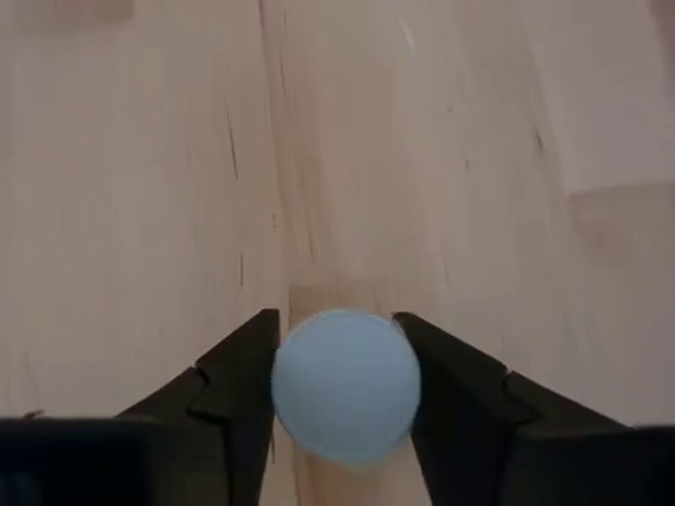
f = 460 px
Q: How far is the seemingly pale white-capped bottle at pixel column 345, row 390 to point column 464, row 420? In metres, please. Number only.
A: 0.022
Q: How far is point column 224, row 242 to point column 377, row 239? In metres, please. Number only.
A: 0.049
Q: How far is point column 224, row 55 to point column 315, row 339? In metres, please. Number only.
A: 0.116
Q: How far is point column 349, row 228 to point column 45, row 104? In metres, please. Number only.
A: 0.115
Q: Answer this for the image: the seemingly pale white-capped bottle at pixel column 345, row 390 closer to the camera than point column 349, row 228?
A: yep
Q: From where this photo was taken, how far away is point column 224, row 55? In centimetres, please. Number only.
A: 15.7
